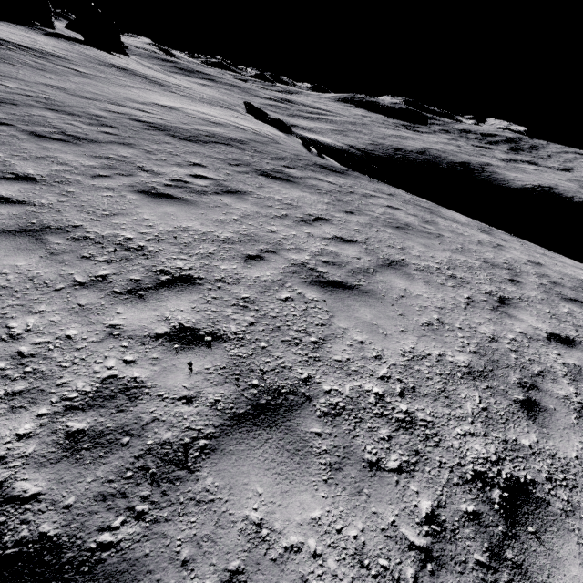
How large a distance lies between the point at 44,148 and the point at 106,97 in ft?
34.0

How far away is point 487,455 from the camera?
2.73 m

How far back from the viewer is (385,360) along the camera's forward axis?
3.48 meters

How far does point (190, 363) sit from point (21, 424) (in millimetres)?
1237

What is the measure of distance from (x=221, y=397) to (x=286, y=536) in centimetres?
113

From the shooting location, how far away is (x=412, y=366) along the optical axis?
11.5ft

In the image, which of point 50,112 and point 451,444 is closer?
point 451,444

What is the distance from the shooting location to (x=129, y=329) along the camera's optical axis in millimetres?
3020

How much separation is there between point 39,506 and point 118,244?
3307mm

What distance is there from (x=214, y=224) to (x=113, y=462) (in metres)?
4.21

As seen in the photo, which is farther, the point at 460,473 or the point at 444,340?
the point at 444,340

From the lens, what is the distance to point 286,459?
2307mm

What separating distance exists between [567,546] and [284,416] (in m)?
2.37

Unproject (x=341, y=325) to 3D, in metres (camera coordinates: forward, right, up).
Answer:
(3.83, 0.65, -0.45)

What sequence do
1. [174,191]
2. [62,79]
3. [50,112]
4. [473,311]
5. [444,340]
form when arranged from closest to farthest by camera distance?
[444,340] → [473,311] → [174,191] → [50,112] → [62,79]

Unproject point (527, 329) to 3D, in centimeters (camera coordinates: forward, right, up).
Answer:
(486, 394, -63)

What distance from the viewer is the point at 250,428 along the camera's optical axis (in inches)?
96.3

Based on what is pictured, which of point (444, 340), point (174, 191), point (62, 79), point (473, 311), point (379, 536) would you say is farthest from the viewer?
point (62, 79)

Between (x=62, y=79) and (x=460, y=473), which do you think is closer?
(x=460, y=473)

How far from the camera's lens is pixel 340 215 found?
7523 mm

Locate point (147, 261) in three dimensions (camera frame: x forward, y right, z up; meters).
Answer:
(4.04, -2.00, 0.41)

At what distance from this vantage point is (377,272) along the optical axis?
5.33m

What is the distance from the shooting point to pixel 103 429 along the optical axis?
219 cm
